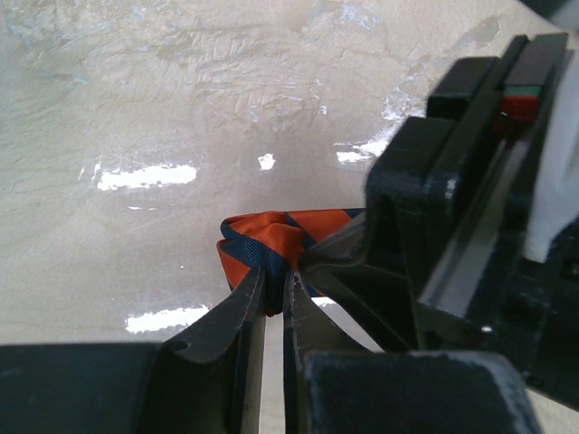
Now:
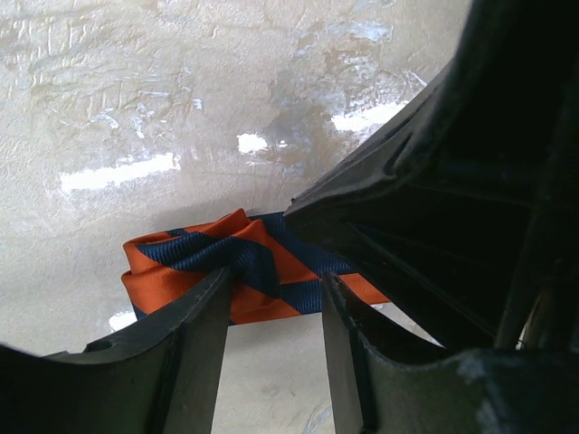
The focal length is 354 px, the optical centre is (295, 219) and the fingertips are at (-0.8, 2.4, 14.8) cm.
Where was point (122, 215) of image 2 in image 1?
[251, 194]
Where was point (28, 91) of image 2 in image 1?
[192, 86]
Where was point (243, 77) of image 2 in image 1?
[362, 92]
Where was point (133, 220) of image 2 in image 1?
[259, 199]
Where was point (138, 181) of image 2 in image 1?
[267, 167]
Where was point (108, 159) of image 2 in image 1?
[246, 146]
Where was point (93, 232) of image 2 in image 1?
[225, 206]
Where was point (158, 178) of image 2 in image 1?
[284, 166]
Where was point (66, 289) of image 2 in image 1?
[196, 251]
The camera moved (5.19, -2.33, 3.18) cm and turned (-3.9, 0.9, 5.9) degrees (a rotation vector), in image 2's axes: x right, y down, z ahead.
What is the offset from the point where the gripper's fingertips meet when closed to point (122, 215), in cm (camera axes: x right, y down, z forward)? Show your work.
Match in image 1: (251, 194)
Lens distortion: small
Without the rotation = (251, 194) rotated by (3.9, -0.9, -5.9) degrees = (241, 175)
Parallax in x = 241 - 122 = 119 px
Pixels from centre = 241 - 295 = -54 px
Depth = (focal length * move right - pixels from centre * move ahead) / parallax = (354 * 5.19 - (-54) * 3.18) / 119 = (1837.26 - (-171.72)) / 119 = 2008.98 / 119 = 16.9 cm
Right of the camera = (x - centre x) * depth / focal length = (122 - 295) * 16.9 / 354 = -8.3 cm
Down from the camera = (y - centre y) * depth / focal length = (215 - 219) * 16.9 / 354 = -0.2 cm
From the fingertips = (right, down, depth) - fingertips = (-8.3, -0.2, 16.9) - (-0.8, 2.4, 14.8) = (-7.5, -2.6, 2.1) cm
Between the fingers? no
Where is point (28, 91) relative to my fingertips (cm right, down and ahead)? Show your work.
Match in image 1: (192, 86)
Lens distortion: small
Without the rotation = (192, 86) rotated by (3.9, -0.9, -5.9) degrees = (168, 69)
Parallax in x = 168 - 28 = 140 px
Pixels from centre = 168 - 295 = -127 px
Depth = (focal length * move right - pixels from centre * move ahead) / parallax = (354 * 5.19 - (-127) * 3.18) / 140 = (1837.26 - (-403.86)) / 140 = 2241.12 / 140 = 16.0 cm
Right of the camera ~ -12.2 cm
Down from the camera ~ -5.9 cm
From the fingertips = (right, down, depth) - fingertips = (-12.2, -5.9, 16.0) - (-0.8, 2.4, 14.8) = (-11.4, -8.3, 1.2) cm
Between the fingers? no
